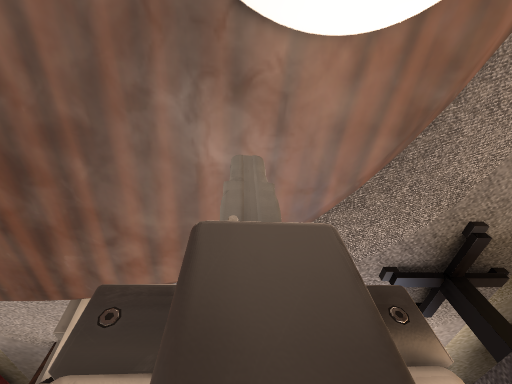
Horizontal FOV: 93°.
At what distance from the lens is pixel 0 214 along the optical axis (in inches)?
10.04

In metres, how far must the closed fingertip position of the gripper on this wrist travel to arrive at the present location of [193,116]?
0.082

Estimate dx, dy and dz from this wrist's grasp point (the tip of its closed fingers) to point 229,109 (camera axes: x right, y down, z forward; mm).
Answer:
(-17, -54, 43)

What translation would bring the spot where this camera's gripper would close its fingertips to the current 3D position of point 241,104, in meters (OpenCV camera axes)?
(-0.006, -0.058, 0.042)

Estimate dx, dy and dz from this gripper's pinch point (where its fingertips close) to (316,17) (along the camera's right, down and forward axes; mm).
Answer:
(49, -105, 2)

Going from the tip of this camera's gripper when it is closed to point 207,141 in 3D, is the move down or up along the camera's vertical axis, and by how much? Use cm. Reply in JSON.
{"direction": "up", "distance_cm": 2.9}

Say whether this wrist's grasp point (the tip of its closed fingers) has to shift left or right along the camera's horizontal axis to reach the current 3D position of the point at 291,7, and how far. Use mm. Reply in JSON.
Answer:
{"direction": "right", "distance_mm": 31}

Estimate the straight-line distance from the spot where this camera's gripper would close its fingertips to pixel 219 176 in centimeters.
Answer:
8.3

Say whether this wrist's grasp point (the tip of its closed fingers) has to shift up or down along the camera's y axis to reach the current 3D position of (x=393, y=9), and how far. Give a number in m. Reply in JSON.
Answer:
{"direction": "up", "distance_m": 0.110}

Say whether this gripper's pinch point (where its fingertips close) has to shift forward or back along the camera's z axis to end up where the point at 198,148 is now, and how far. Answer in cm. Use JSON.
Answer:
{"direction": "forward", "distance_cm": 6.1}

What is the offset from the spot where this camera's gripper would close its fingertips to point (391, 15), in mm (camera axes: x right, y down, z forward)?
(102, -107, 4)

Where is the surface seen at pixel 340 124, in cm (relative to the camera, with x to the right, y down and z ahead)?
(7.8, -6.2, 22.3)

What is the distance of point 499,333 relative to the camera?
795 mm

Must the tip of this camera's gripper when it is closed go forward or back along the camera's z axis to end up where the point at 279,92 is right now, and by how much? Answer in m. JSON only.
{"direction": "forward", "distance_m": 0.038}

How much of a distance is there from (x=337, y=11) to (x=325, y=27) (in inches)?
0.46

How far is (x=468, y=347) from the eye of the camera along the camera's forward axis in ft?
4.833

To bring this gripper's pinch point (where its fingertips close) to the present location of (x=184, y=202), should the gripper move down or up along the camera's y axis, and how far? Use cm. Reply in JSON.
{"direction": "down", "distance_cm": 2.9}

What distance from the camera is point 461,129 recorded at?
71.8 centimetres

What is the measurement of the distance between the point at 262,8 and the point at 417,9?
0.109 metres
